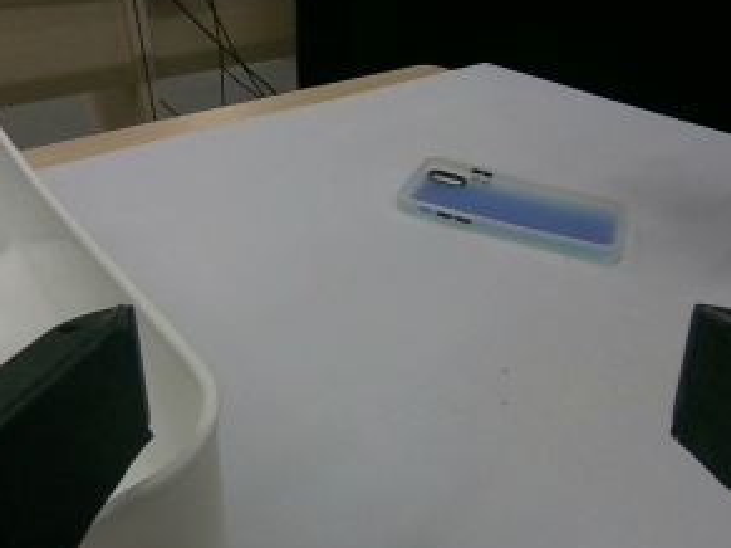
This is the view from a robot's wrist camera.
Given the spot at 684,197 and the spot at 131,438, return the one farther from the camera.
[1] the spot at 131,438 [2] the spot at 684,197
[2] the spot at 684,197
Work out how far the iridescent blue phone case seen at 518,209 is from the camera's viewpoint.
[1] 20.4 centimeters [2] 10.9 centimeters [3] 38.3 centimeters
[3] 38.3 centimeters
Tell me how far into the scene the spot at 232,521 sits, measured from the camera.
[1] 33.2 centimeters [2] 18.4 centimeters
[2] 18.4 centimeters
What depth would a depth sensor at the camera report for the spot at 573,177?
[1] 68.6 centimeters [2] 108.5 centimeters [3] 43.3 centimeters
[3] 43.3 centimeters
Nearer to camera: the spot at 141,101, or the spot at 312,265?
[1] the spot at 312,265 [2] the spot at 141,101
[1] the spot at 312,265
Let me know the depth of the spot at 159,242.
[1] 32.5 centimeters [2] 15.4 centimeters
[1] 32.5 centimeters
Could you tell me how far apart the iridescent blue phone case seen at 518,209 and the spot at 312,265 really are?
[1] 15.8 centimeters [2] 7.6 centimeters
[1] 15.8 centimeters
